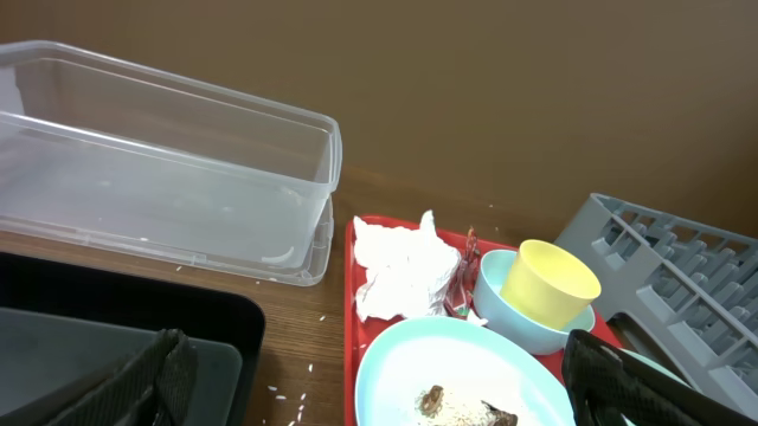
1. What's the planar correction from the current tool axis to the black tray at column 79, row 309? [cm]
20.3 left, then 10.0 down
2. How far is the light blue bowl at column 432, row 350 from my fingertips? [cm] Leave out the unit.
24.7
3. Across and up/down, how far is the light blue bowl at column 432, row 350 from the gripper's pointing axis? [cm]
4.5 right, then 17.4 down
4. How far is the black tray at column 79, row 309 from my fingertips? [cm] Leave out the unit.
26.1
